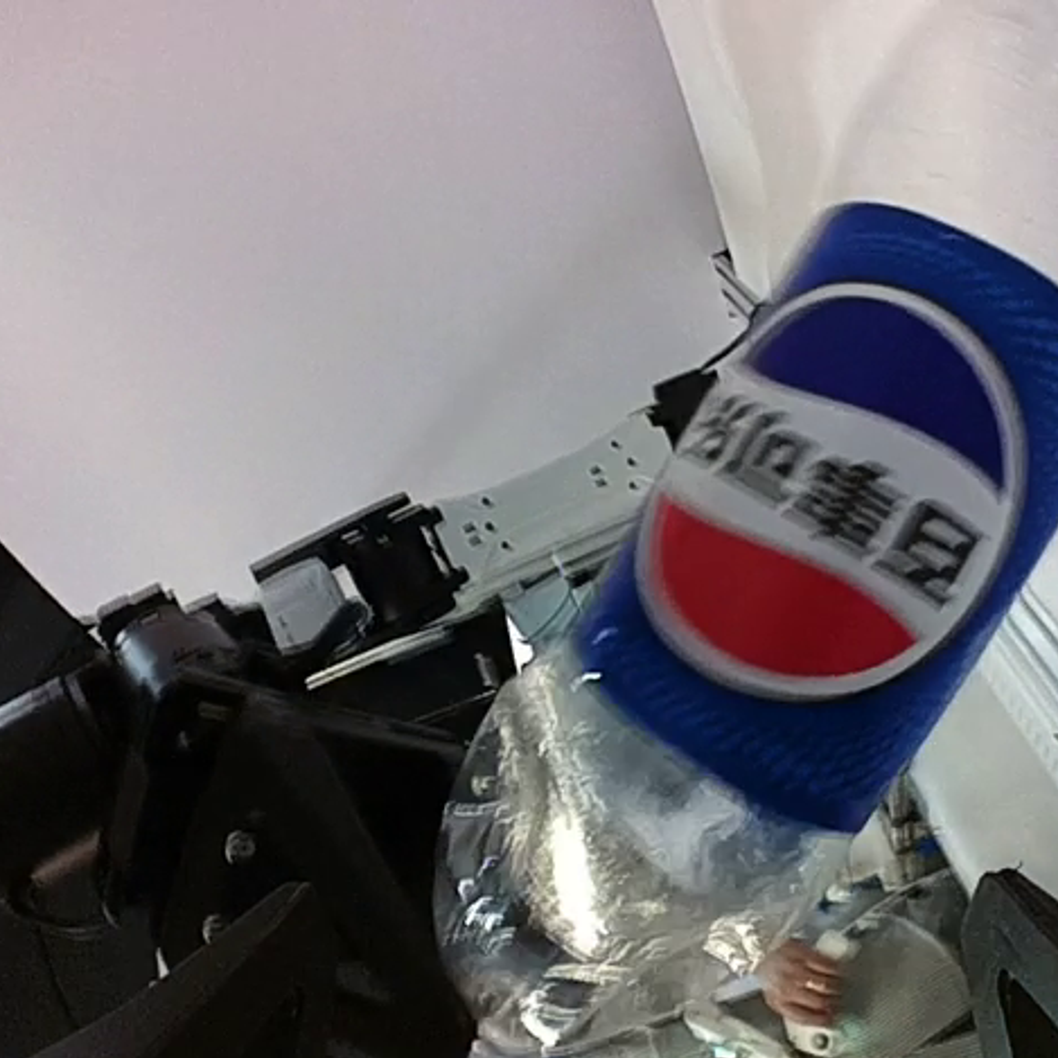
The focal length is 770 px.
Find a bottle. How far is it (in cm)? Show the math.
Pixel: (673, 777)
Edge pixels: (683, 437), (994, 629)
Size in the image = √((994 − 683)² + (629 − 437)²) = 365 px
True size ≈ 4.9 cm
Distance from the camera = focal length × true size ÷ size in the image = 770 × 4.9 ÷ 365 = 10.3 cm
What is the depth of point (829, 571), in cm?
9.1
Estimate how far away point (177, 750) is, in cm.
14.8
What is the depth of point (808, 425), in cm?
9.3
